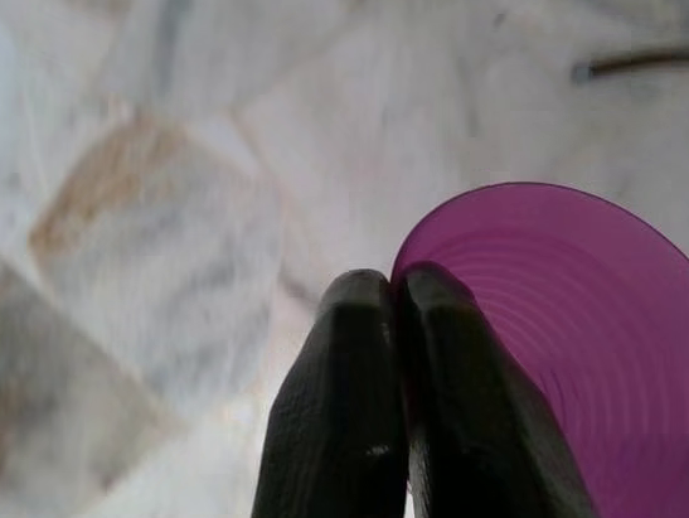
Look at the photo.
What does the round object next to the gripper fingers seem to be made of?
It seems to be made of plastic.
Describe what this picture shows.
Two dark gripper fingers are at the rim of a round purple object with concentric rings, above a pale, marble-like surface with brown and grey patches.
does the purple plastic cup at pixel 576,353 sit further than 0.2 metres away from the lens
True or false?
False
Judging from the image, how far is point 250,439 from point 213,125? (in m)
0.465 metres
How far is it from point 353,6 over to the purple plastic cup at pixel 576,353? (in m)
0.793 metres
